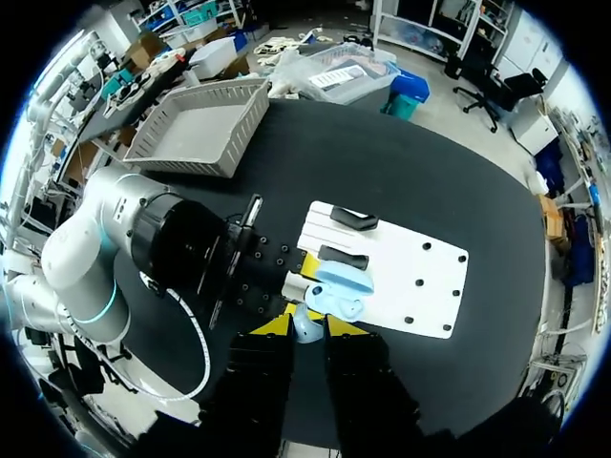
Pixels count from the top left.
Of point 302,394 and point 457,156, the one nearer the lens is point 302,394.
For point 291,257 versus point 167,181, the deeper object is point 167,181.
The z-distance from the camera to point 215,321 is 6.5 inches.
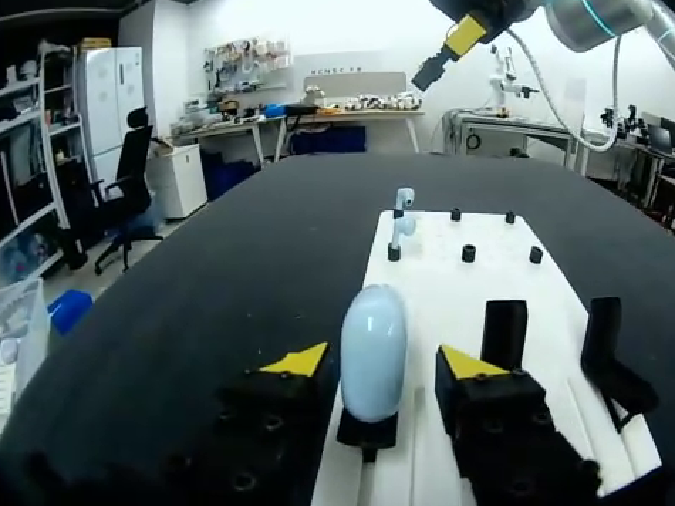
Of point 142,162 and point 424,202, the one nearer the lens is point 424,202.
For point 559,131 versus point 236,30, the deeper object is point 236,30.
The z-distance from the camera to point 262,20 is 99.1 inches.
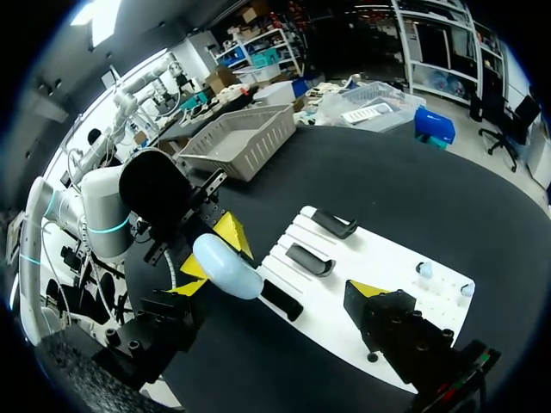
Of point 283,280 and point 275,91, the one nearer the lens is point 283,280.
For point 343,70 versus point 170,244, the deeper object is point 343,70.
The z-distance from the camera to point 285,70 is 100.6 inches.
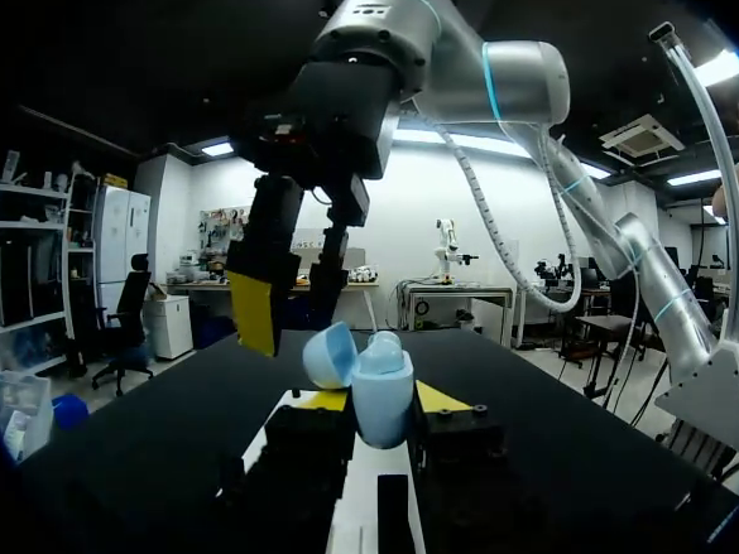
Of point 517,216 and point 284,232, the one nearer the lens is point 284,232.
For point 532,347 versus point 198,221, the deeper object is point 198,221.
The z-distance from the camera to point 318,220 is 124.4 inches.
